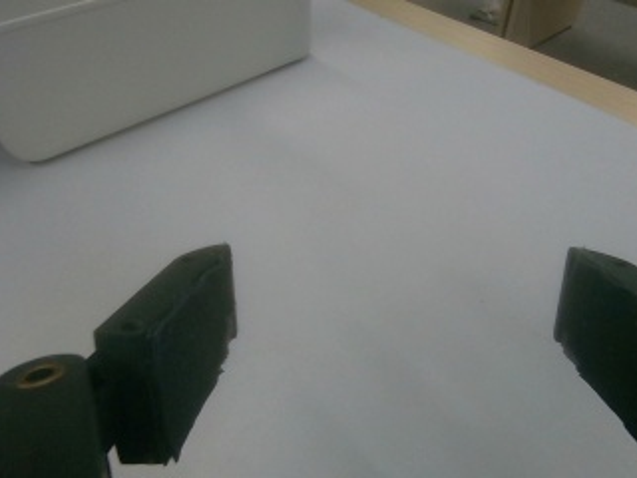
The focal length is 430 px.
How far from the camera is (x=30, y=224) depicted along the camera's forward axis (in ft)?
0.956

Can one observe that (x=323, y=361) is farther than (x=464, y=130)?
No

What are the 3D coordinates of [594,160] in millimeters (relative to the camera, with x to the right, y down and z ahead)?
(203, -58, 300)

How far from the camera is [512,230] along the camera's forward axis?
0.856 ft

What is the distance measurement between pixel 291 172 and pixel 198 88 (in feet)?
0.403

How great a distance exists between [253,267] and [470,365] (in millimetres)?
130

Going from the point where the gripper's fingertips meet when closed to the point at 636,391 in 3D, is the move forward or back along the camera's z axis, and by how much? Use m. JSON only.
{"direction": "back", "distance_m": 0.040}

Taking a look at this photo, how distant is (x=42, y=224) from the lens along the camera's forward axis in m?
0.291

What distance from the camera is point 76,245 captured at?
0.908ft

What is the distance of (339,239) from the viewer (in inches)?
10.48

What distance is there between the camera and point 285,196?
0.967 ft

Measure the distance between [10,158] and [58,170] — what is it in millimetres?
44

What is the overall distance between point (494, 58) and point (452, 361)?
0.372 m

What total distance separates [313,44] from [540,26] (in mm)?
1791

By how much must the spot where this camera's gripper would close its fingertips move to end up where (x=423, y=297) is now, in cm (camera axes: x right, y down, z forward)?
(3.9, 2.6, 12.3)

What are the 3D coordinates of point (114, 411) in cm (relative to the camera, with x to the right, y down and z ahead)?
(-3.0, 2.6, 6.8)

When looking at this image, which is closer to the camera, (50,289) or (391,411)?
(391,411)

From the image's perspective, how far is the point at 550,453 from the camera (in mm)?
177

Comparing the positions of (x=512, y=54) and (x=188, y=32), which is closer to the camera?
(x=188, y=32)

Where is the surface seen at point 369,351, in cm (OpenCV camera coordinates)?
(2.6, 5.6, 21.5)

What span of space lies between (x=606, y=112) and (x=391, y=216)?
221 millimetres

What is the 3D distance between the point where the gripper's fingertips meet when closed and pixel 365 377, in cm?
11.2

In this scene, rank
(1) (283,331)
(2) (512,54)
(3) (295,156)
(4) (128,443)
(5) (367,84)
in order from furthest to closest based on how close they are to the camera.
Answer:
1. (2) (512,54)
2. (5) (367,84)
3. (3) (295,156)
4. (1) (283,331)
5. (4) (128,443)

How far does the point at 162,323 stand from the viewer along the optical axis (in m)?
0.068

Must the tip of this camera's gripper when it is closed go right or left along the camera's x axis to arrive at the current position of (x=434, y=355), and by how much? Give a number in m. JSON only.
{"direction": "right", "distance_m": 0.039}

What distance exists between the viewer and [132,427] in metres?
0.068

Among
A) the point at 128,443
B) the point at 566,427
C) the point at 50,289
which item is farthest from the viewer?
the point at 50,289
